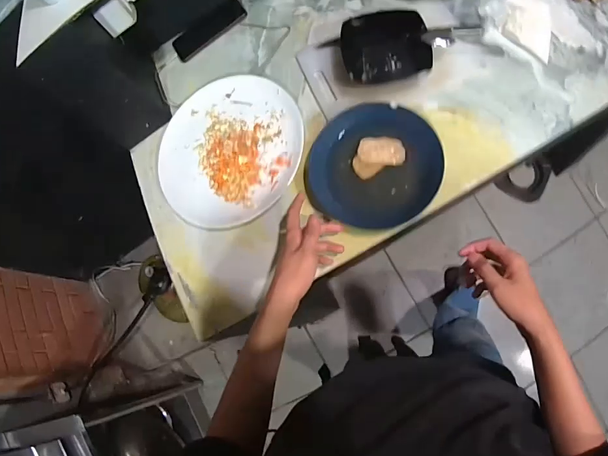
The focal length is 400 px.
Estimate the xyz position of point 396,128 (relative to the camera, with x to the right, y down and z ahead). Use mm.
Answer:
(139, -153, 587)

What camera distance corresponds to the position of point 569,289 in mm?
1242

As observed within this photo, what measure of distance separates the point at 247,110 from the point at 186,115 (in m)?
0.121

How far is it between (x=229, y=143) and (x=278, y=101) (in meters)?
0.109

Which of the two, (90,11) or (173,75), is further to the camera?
(173,75)

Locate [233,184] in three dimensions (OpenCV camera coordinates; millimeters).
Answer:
(-115, -69, 644)

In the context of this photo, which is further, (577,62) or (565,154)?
(565,154)

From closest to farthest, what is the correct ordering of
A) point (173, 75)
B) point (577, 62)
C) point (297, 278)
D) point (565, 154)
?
1. point (297, 278)
2. point (577, 62)
3. point (173, 75)
4. point (565, 154)

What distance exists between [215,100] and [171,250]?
27.7 cm

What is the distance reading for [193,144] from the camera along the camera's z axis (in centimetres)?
69.4

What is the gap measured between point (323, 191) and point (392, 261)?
91.2cm

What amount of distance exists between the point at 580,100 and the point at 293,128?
50.7cm

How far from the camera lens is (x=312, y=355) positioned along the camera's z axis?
1.496 m

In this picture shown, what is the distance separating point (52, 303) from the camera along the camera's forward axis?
4.417 feet

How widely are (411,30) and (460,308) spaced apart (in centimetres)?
69.8

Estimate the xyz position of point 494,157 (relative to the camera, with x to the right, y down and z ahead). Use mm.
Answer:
(296, -111, 570)

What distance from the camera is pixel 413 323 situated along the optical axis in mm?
1421

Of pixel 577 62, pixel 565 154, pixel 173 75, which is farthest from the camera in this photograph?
pixel 565 154

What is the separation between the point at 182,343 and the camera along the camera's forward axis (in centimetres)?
152.3

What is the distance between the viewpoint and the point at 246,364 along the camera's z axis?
45.3cm

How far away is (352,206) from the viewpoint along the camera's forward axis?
0.616 metres

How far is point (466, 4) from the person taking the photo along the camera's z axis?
628 mm

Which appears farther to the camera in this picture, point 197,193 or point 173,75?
point 173,75
